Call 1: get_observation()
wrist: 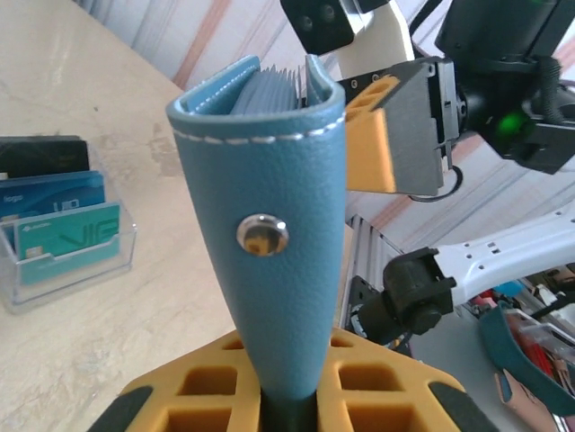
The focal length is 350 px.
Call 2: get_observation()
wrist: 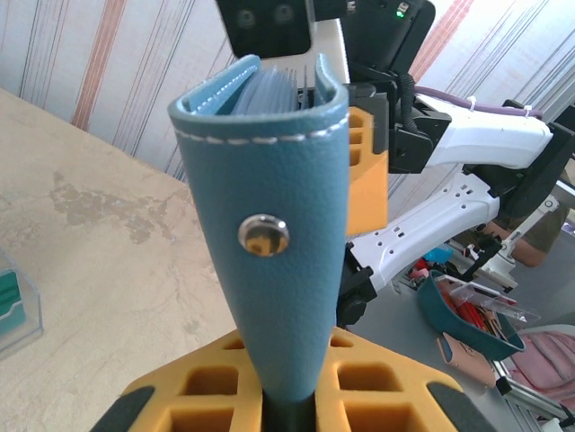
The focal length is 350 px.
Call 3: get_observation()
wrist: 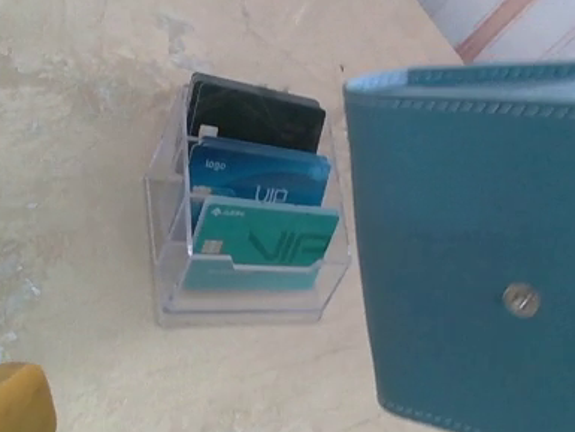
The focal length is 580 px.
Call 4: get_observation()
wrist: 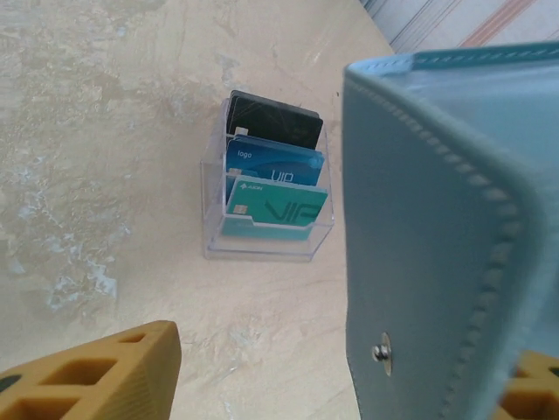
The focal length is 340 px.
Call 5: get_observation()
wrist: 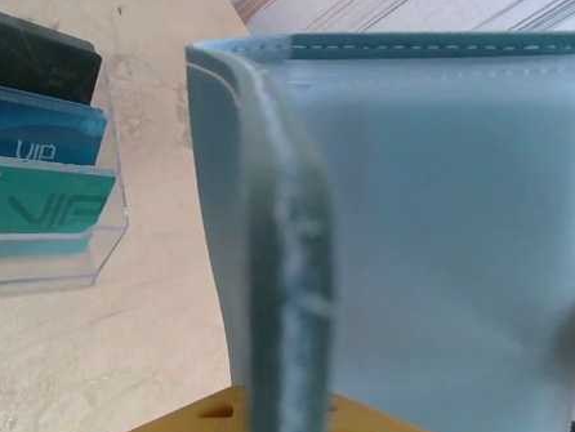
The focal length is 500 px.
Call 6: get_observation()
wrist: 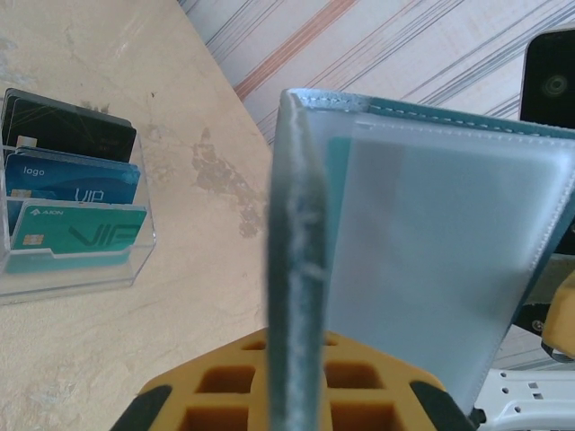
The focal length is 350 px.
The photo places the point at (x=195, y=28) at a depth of 70 cm.
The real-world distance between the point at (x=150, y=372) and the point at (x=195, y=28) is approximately 66 cm.
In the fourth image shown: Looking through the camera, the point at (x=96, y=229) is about 25 cm away.
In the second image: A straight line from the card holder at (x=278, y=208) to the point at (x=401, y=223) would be 45 cm long.
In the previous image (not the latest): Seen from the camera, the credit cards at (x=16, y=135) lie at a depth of 24 cm.
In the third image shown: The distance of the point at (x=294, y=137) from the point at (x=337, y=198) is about 9 cm.
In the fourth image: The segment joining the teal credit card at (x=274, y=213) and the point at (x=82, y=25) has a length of 26 cm.
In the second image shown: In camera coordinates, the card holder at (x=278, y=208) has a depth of 4 cm.
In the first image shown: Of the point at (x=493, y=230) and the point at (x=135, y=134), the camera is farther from the point at (x=493, y=230).
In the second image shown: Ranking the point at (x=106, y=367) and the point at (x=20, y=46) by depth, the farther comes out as the point at (x=20, y=46).
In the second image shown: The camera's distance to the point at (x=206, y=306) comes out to 48 cm.
